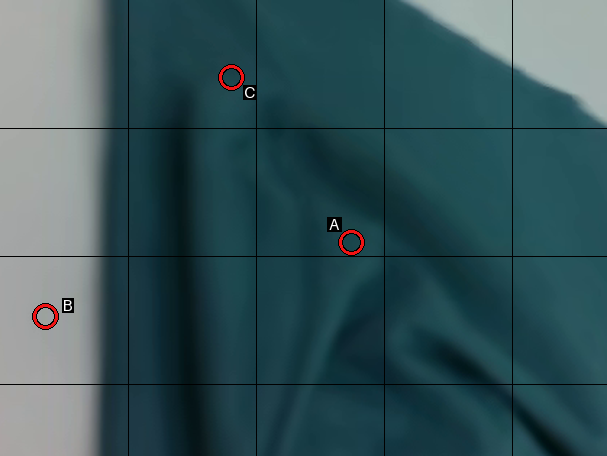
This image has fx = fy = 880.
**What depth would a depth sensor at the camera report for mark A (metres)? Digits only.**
0.364

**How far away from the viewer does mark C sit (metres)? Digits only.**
0.371

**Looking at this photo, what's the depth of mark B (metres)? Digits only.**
0.252

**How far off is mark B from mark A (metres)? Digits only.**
0.147

